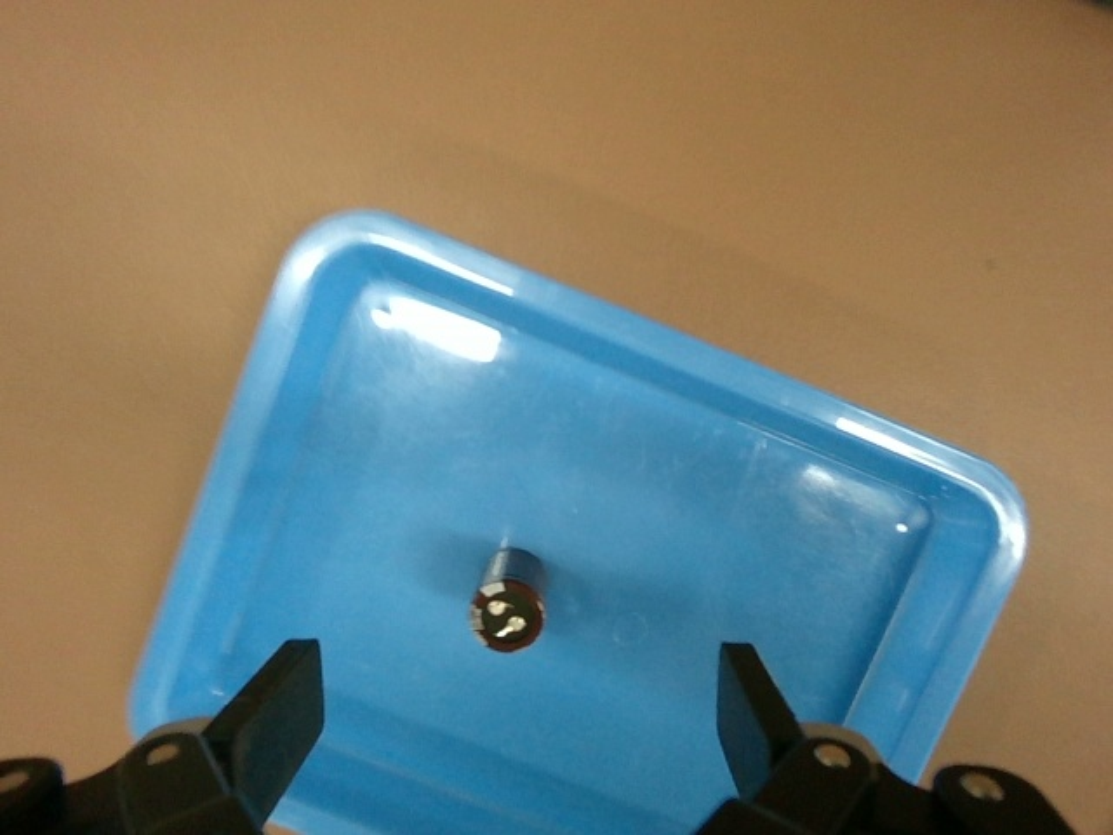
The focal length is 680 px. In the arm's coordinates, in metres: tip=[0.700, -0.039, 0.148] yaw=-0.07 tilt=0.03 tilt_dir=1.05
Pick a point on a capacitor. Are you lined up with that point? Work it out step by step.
Capacitor: pixel (508, 599)
Going straight down, the gripper lands at: (535, 543)
Offset right in the image ≈ -0.009 m
Offset up in the image ≈ -0.011 m
Image right, in the arm's axes = (cos(yaw), sin(yaw)) = (cos(-0.07), sin(-0.07)) = (0.998, -0.070)
Image up, in the arm's axes = (-sin(yaw), cos(yaw)) = (0.070, 0.998)
Move = offset right × image right + offset up × image up = -0.009 × (0.998, -0.070) + (-0.011) × (0.070, 0.998) = (-0.010, -0.010) m
Target = tip + move = (0.700, -0.039) + (-0.010, -0.010) = (0.690, -0.049) m
Length of the move = √((-0.010)² + (-0.010)²) = 0.014 m
Lined up (within 0.02 m)? 0.014 < 0.02, so yes
